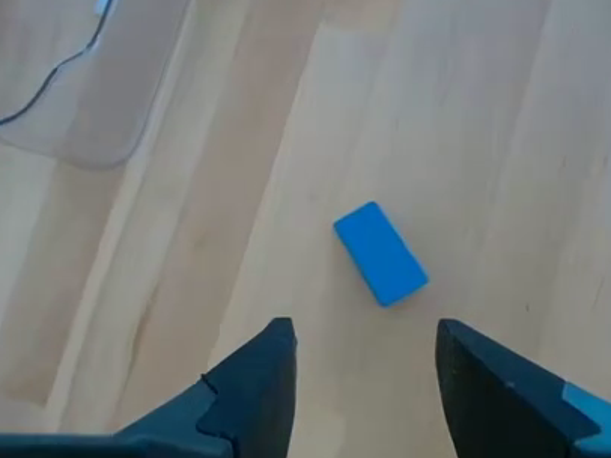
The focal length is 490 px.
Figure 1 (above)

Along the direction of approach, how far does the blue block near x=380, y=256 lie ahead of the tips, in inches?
7.3 inches
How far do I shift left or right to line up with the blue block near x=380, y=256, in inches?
Right: 1.0 inches
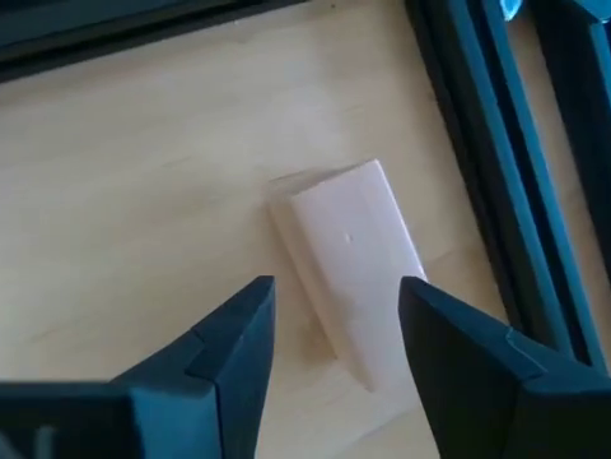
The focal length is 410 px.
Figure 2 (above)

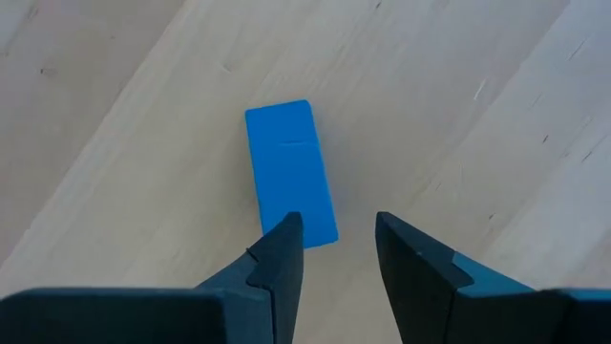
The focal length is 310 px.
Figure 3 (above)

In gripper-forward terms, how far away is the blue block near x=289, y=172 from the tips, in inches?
1.0 inches
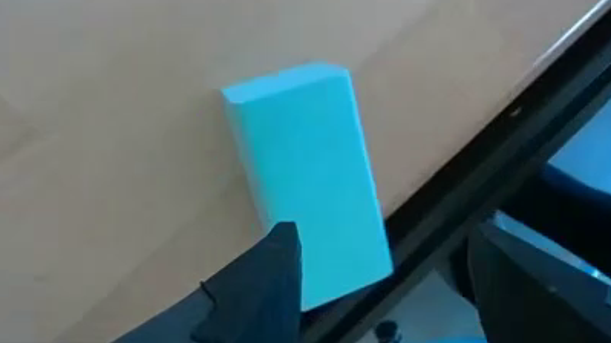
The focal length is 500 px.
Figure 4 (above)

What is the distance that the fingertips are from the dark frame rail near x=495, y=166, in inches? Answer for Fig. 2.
3.5 inches
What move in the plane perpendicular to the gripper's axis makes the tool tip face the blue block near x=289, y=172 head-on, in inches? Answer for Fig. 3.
Left: 0.7 inches, up: 0.5 inches
